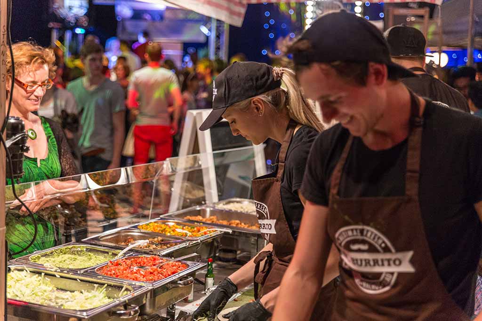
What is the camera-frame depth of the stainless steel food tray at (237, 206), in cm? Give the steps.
Edge pixels: (214, 204), (256, 211)
Physical size across the line of sight ≈ 34.5 cm
Apparent size = √((256 - 214)² + (211 - 204)²) = 43 px
Focal length ≈ 580 px
Depth = focal length · physical size / apparent size = 580 · 34.5 / 43 = 465.3 cm
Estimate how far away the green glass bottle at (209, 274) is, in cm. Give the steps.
Edge pixels: (209, 257), (208, 290)
Physical size across the line of sight ≈ 18.2 cm
Apparent size = √((209 - 208)² + (290 - 257)²) = 33 px
Depth = focal length · physical size / apparent size = 580 · 18.2 / 33 = 319.9 cm
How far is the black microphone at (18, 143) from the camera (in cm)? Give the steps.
Edge pixels: (16, 117), (18, 179)
Physical size across the line of sight ≈ 21.8 cm
Apparent size = √((18 - 16)² + (179 - 117)²) = 62 px
Depth = focal length · physical size / apparent size = 580 · 21.8 / 62 = 203.9 cm
